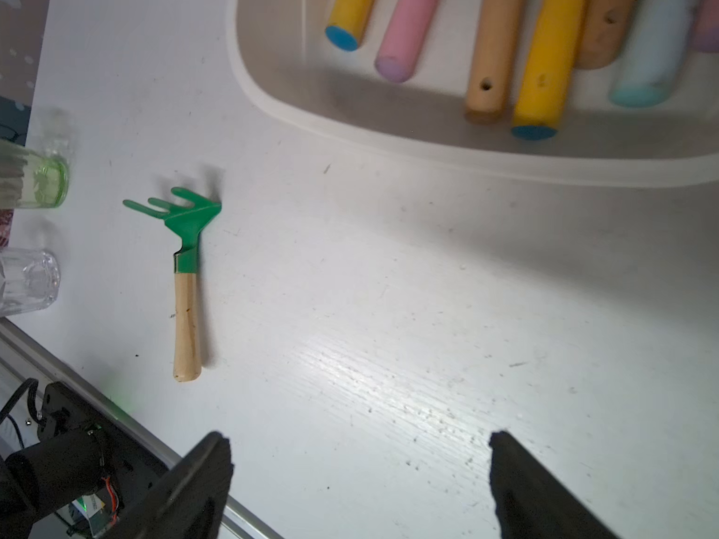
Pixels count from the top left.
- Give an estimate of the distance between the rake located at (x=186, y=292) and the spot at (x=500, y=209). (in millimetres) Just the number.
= 262
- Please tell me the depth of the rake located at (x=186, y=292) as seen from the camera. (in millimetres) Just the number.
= 279
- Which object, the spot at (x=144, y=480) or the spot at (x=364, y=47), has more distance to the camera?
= spot at (x=144, y=480)
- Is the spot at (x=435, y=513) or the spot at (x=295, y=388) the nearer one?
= spot at (x=435, y=513)
